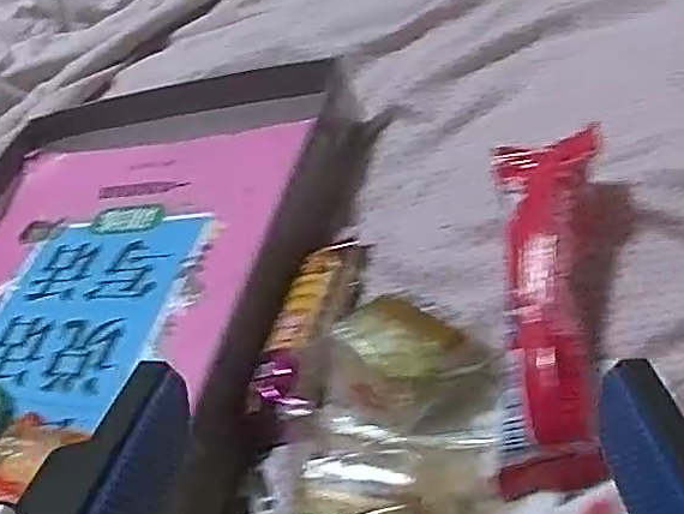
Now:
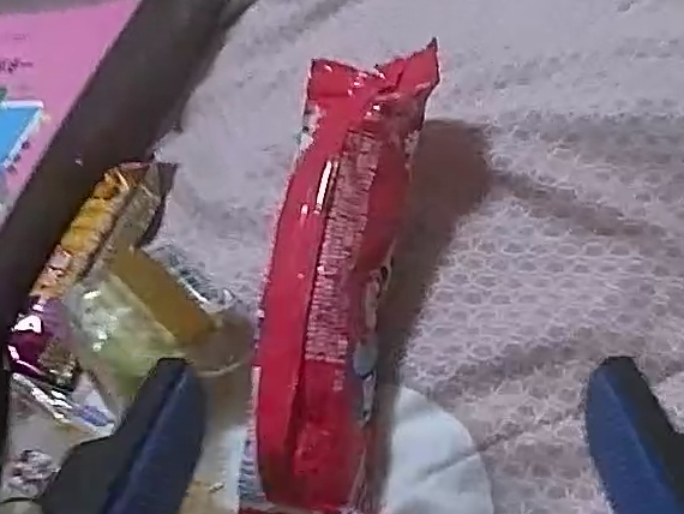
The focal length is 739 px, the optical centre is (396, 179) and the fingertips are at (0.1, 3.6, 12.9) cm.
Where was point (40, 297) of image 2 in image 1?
[277, 349]
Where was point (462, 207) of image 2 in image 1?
[619, 240]
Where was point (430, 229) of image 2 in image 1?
[600, 258]
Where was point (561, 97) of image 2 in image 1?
[673, 158]
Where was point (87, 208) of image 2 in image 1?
[300, 282]
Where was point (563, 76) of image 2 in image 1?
[669, 145]
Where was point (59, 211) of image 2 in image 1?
[278, 286]
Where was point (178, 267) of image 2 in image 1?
[420, 302]
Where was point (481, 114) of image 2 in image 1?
[621, 176]
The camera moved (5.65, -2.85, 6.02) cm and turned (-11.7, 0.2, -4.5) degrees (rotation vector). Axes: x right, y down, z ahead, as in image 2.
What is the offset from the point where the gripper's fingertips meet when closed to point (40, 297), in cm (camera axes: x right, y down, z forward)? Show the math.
Match in image 1: (277, 349)
Lens distortion: too large to triangulate
Estimated depth ~ 18.8 cm
Right of the camera ~ -10.0 cm
Down from the camera ~ 3.3 cm
From the fingertips = (right, down, depth) - fingertips = (-10.0, 3.3, 18.8) - (0.1, 3.6, 12.9) = (-10.1, -0.3, 5.9) cm
Between the fingers? no
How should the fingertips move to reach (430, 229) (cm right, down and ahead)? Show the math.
Match in image 1: (600, 258)
Lens distortion: small
Corrected for the turn = (600, 258) rotated by (11.7, -0.2, 4.5) degrees = (596, 122)
Disparity in x = 596 - 430 = 166 px
Pixels from centre = 596 - 396 = 200 px
Depth = (focal length * move right - pixels from centre * move ahead) / disparity = (739 * 5.65 - 200 * 6.02) / 166 = (4175.35 - 1204) / 166 = 2971.35 / 166 = 17.9 cm
Right of the camera = (x - centre x) * depth / focal length = (430 - 396) * 17.9 / 739 = 0.8 cm
Down from the camera = (y - centre y) * depth / focal length = (229 - 179) * 17.9 / 739 = 1.2 cm
From the fingertips = (right, down, depth) - fingertips = (0.8, 1.2, 17.9) - (0.1, 3.6, 12.9) = (0.7, -2.4, 5.0) cm
Between the fingers? no
